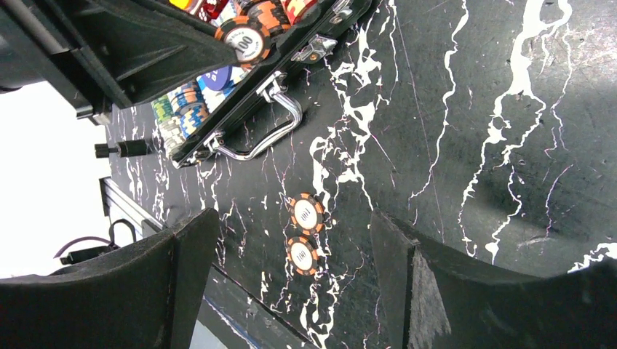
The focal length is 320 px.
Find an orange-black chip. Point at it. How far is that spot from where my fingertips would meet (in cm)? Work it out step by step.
Where the fingertips would meet: pixel (292, 215), depth ≈ 14.9 cm
Orange-black chip: pixel (307, 209), depth ≈ 29.1 cm
Forward = object depth − fingertip depth = 29.1 − 14.9 = 14.2 cm
Right of the fingertips ≈ 0.6 cm
Down from the fingertips ≈ 1.1 cm
Total distance = √(forward² + right² + down²) = √(14.2² + 0.6² + 1.1²) = 14.3 cm
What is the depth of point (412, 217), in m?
0.23
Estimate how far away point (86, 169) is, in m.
0.69
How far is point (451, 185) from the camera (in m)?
0.20
